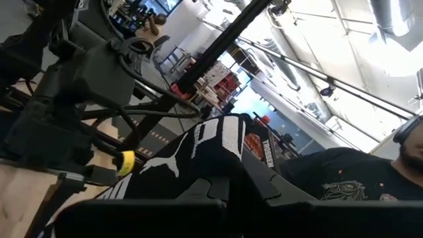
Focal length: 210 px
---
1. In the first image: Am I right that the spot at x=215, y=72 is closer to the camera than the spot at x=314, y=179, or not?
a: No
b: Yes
a
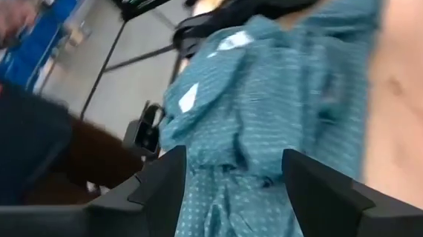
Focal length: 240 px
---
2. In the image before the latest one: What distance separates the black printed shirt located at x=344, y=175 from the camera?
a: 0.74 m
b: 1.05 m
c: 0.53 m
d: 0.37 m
a
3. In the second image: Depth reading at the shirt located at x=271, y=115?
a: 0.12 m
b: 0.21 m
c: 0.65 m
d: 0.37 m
b
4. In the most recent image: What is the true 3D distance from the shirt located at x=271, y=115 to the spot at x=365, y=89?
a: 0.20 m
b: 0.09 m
b
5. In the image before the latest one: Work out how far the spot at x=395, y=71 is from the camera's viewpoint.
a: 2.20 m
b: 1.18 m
a
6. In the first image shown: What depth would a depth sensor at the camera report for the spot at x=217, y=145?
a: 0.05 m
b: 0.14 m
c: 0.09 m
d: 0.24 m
c
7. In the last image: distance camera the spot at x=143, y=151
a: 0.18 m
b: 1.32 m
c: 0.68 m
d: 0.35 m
d
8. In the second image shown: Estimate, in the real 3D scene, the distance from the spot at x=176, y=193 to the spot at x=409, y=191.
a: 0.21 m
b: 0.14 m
a
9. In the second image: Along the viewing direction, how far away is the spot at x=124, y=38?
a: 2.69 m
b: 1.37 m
a
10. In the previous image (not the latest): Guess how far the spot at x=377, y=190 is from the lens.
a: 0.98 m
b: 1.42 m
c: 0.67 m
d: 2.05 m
c
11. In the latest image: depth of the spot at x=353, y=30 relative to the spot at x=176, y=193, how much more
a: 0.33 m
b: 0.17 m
b
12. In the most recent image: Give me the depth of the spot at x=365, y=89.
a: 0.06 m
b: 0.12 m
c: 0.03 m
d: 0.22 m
d
